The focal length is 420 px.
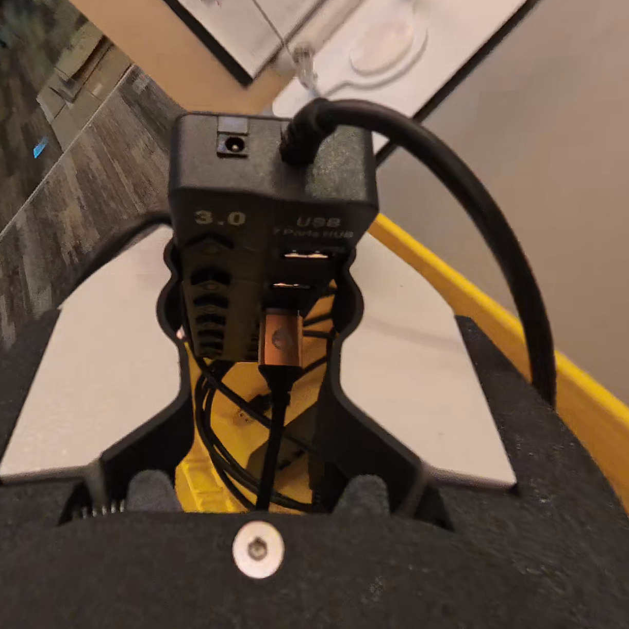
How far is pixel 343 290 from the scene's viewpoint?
0.346 feet

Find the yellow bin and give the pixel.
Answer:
(604, 444)

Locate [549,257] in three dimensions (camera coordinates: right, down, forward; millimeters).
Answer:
(151, -42, 291)

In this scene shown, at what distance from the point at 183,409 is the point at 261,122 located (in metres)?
0.060

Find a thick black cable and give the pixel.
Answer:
(481, 208)

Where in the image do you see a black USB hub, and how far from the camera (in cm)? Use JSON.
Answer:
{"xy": [272, 186], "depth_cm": 8.1}

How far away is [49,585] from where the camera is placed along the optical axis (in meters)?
0.047

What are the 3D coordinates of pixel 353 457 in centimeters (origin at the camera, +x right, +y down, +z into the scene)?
(0.6, 2.3, 7.6)

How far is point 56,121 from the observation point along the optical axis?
252.5 cm

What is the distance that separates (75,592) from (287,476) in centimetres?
29.3

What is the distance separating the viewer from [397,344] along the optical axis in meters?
0.088

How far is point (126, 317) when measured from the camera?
85mm

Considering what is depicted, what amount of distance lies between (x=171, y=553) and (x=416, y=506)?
0.124ft

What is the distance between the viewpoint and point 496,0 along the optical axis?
34.7cm

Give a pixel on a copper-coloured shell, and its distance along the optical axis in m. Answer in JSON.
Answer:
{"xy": [280, 344], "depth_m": 0.137}

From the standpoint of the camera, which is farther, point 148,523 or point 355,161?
point 355,161

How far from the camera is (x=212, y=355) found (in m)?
0.181

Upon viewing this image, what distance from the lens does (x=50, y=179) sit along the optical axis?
7.564ft

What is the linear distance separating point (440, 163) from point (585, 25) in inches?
14.08
